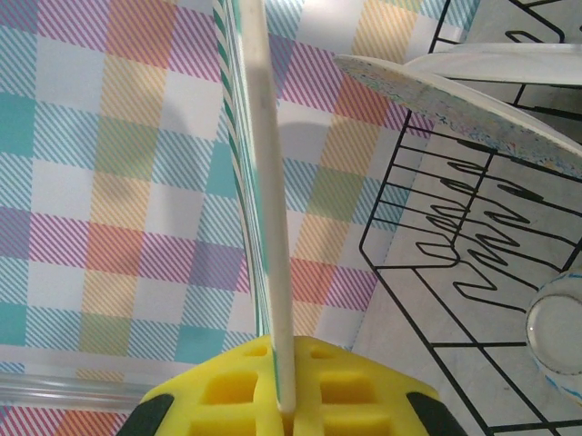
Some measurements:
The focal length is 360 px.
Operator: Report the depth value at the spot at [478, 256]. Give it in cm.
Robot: 43.3
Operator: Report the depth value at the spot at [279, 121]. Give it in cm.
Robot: 57.5
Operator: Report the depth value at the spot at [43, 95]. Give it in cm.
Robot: 51.6
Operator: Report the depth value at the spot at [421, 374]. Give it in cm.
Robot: 49.6
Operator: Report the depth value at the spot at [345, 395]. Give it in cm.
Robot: 7.1
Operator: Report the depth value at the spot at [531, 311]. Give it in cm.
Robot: 26.5
